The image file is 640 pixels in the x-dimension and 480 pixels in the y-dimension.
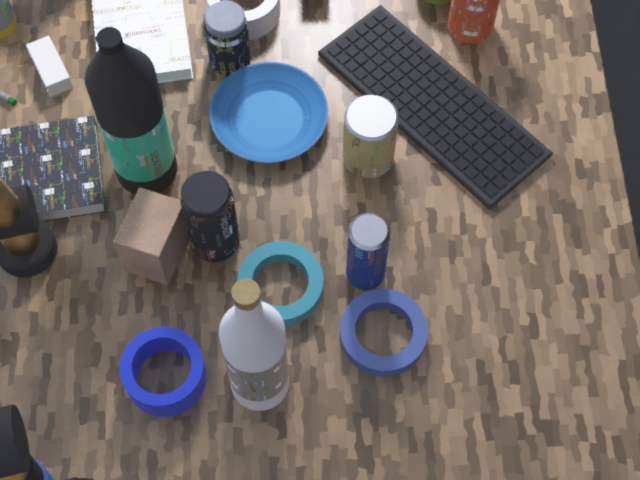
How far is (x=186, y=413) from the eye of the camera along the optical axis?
4.533 ft

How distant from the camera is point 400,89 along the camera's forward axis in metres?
1.580

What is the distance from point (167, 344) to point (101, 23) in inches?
20.87

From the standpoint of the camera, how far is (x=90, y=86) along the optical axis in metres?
1.314

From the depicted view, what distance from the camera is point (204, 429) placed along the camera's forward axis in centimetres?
137.2

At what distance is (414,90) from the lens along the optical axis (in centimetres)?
157.9

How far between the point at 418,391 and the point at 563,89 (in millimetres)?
524

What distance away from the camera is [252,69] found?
5.215 ft

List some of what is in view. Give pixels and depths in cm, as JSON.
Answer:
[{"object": "can", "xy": [369, 136], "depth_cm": 143.6}, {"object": "plate", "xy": [268, 112], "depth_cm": 157.7}]

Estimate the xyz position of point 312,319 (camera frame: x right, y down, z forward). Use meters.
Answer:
(-0.010, 0.107, 1.439)

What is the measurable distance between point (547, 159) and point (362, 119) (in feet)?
0.952

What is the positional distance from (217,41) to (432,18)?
349mm

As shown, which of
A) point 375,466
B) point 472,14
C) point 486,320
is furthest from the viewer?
point 472,14

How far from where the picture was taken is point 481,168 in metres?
1.521

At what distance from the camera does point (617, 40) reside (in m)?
2.675

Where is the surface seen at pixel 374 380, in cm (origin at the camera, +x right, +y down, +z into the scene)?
(7.1, 18.3, 140.1)

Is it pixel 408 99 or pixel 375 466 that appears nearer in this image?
pixel 375 466
